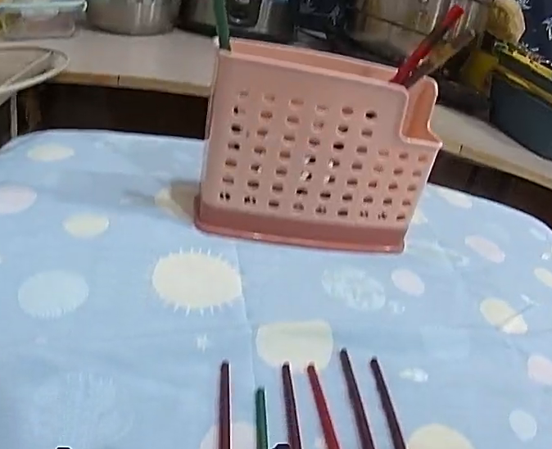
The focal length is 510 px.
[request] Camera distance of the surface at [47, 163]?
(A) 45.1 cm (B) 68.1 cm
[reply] A
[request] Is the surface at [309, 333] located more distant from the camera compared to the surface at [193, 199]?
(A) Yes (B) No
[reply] B
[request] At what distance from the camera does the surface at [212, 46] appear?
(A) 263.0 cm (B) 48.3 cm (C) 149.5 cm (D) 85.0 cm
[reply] D
